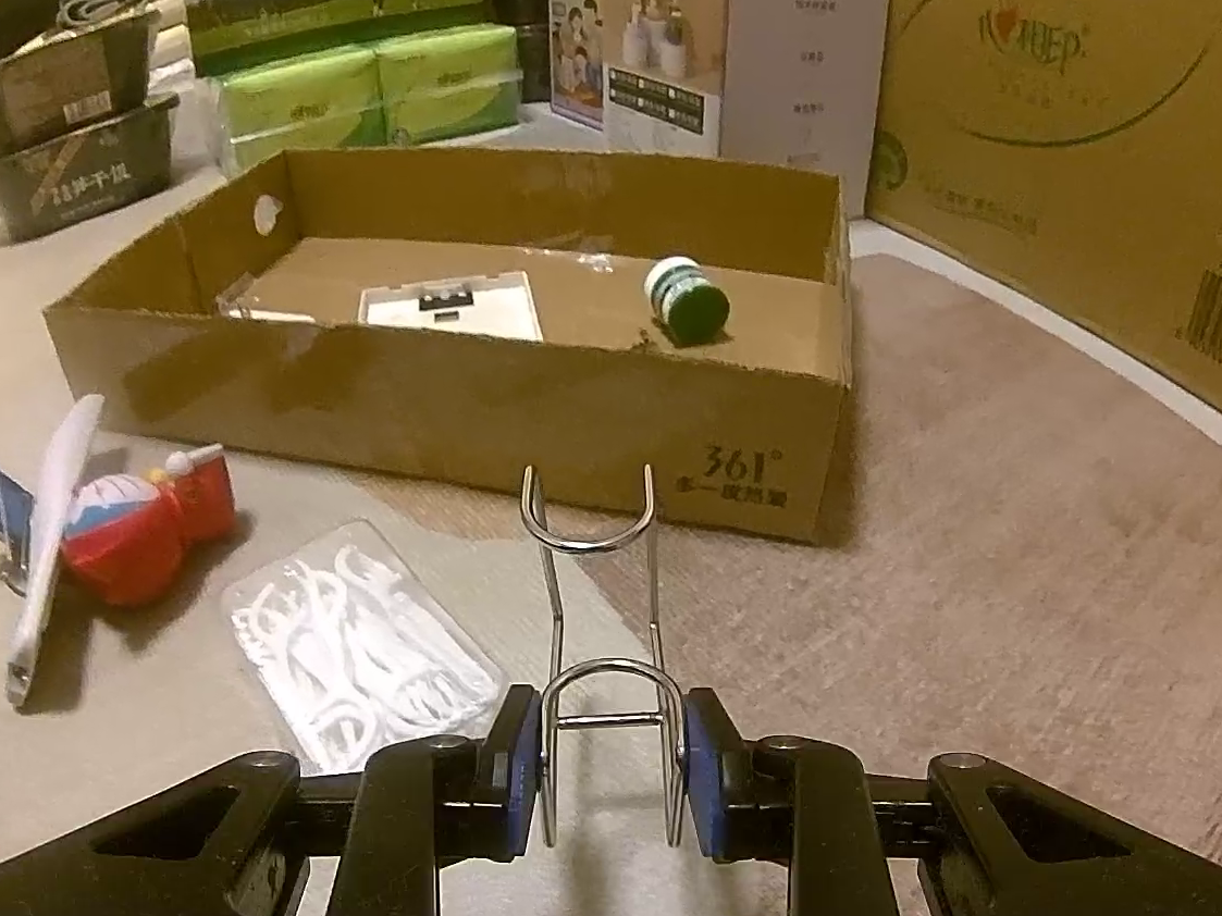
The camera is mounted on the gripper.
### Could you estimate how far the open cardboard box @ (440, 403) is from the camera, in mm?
271

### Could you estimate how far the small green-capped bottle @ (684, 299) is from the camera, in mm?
358

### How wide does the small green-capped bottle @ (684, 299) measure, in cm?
3.3

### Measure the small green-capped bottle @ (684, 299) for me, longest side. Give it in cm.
4.6

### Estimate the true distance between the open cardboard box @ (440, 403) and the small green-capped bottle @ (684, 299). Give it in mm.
139

